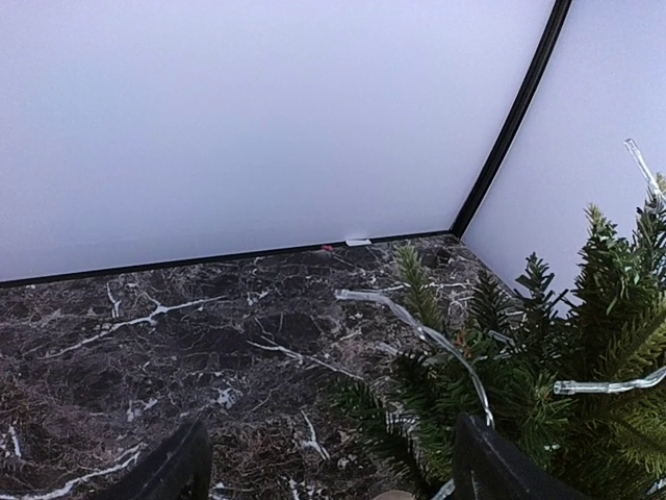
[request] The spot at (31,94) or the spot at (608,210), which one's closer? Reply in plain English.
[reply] The spot at (31,94) is nearer the lens.
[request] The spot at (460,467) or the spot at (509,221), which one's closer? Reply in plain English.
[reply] The spot at (460,467) is nearer the lens.
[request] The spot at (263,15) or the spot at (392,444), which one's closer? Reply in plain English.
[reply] The spot at (392,444) is nearer the lens.
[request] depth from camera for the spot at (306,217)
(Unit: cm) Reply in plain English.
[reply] Looks like 67.6 centimeters.
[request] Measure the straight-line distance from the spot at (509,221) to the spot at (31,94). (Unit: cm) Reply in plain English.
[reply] The distance is about 101.6 centimeters.
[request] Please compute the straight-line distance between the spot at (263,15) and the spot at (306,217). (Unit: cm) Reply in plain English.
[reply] 37.5 centimeters or so.
